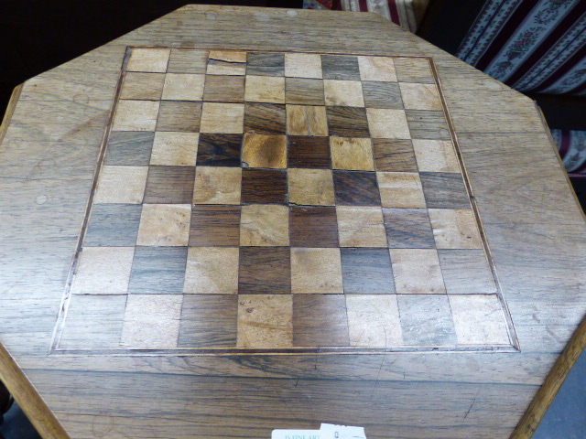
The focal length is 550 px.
- What's the chessboard inlay at x=279, y=212's width in millimeters? A rough figure will do.
= 365
